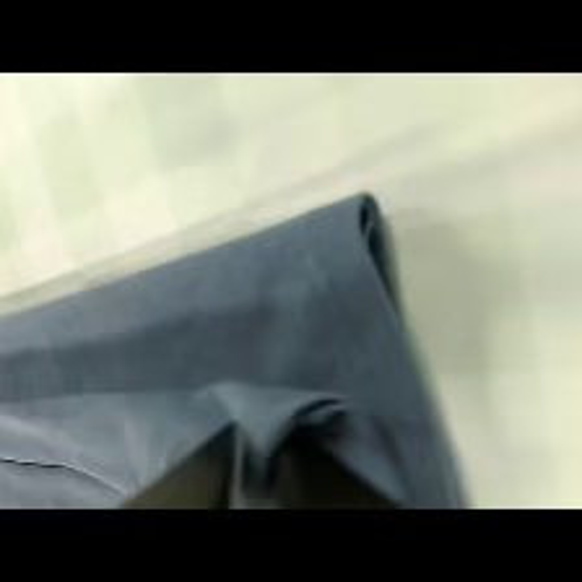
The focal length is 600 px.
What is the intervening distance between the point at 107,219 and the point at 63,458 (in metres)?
0.137

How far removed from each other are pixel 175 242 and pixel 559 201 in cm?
14.1

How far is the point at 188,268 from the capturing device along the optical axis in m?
0.236

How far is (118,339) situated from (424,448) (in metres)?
0.146

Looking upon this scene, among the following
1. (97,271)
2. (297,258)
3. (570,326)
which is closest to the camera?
(570,326)

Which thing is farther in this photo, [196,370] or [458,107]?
[196,370]

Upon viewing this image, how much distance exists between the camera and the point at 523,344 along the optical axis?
6.09 inches

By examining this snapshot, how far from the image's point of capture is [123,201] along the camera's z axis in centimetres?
25.0

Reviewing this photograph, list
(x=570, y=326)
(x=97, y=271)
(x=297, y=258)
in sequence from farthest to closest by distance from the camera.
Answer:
(x=97, y=271)
(x=297, y=258)
(x=570, y=326)

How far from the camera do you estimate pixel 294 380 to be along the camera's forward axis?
8.51 inches

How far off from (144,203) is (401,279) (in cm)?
11.6

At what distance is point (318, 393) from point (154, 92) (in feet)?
0.410

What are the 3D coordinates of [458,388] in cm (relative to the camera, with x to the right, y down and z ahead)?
(5.9, 1.9, 17.1)

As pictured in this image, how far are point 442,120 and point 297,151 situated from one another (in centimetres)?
4.8

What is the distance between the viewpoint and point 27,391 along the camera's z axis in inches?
12.85

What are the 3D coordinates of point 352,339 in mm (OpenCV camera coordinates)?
(33, 5, 196)

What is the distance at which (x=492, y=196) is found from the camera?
15.0cm

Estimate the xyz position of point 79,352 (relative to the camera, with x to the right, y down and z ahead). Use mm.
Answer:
(-85, 14, 290)

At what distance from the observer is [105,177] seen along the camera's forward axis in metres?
0.254

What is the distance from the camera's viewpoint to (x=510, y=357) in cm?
15.8

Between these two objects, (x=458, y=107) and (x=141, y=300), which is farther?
(x=141, y=300)

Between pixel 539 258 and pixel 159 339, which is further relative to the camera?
pixel 159 339

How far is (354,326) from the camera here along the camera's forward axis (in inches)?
7.64
